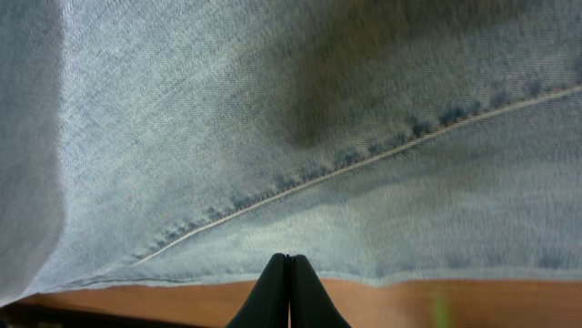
Prompt: Which way, and how far, should the hand shift sideways to be centered on the jeans at (346,132) (cm)? Answer in a sentence.
Response: Relative to the jaws, the side-to-side position of the jeans at (346,132) is 2.3 centimetres right.

Prompt: How far from the camera would you say the jeans at (346,132) is (cm)? Answer in a sentence.
Response: Measured from the camera, the jeans at (346,132) is 11.5 centimetres away.

